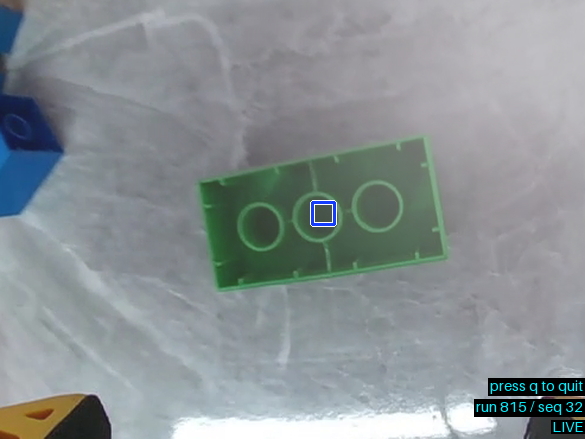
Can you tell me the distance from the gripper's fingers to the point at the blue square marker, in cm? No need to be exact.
6 cm
